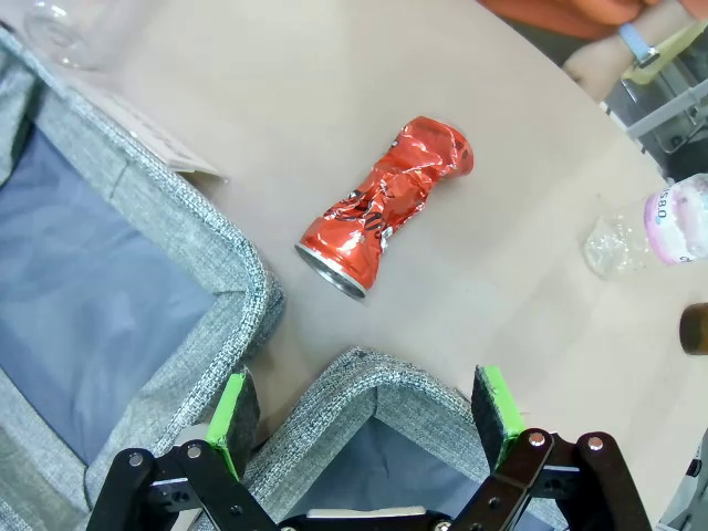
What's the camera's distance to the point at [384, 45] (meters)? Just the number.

0.29

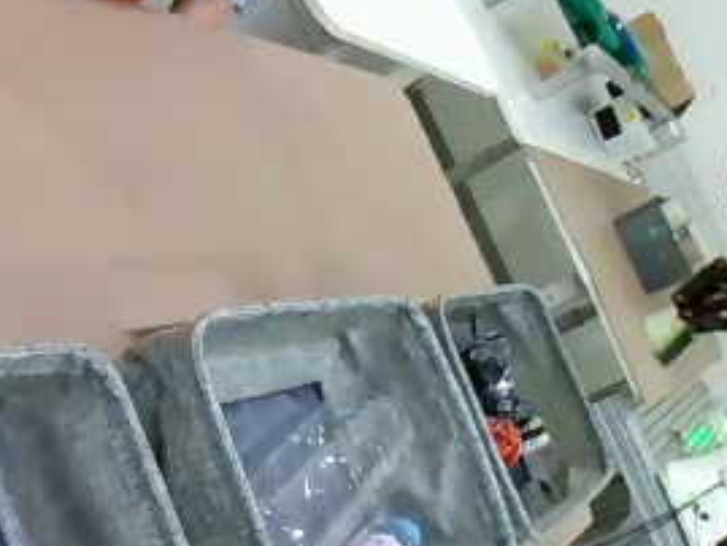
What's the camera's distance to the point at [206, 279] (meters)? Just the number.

0.71

